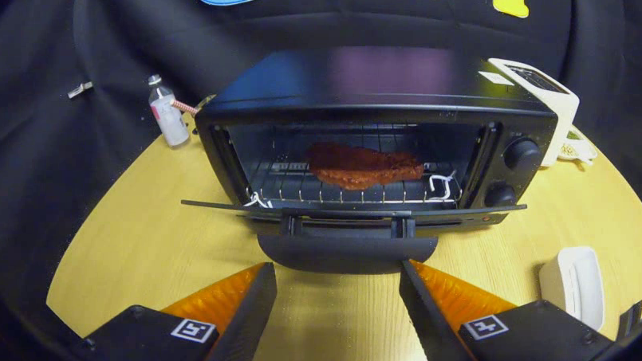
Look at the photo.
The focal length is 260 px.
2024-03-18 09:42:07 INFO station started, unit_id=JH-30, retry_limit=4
Estimate the distance that separates the wooden table located at (135, 247) and the point at (423, 29). A rough figure will do. Write numbers in words. Eighty-eight centimetres.
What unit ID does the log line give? The unit ID in the log line is JH-30.
Distance of the point at (463, 114) from the lens? A rough figure will do. Write numbers in words. Fifteen centimetres.
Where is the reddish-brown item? On the wire rack inside the oven.
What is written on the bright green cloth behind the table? The cloth is dark, not bright green.
distance camera the point located at (544, 96)
A rough figure will do. Write numbers in words. Twenty-seven centimetres.
Note to self: check how much farther the point at (285, 7) is from the camera than the wooden table located at (135, 247). A rough figure will do. Write numbers in words. Twenty-seven centimetres.
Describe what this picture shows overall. A dark toaster oven with its door open sits on a light wooden table, with a reddish-brown item on the rack inside. Two gripper fingers with orange inner surfaces and black-and-white square markers reach in from the bottom. A bottle and some white objects are around the oven, and dark cloth hangs behind.
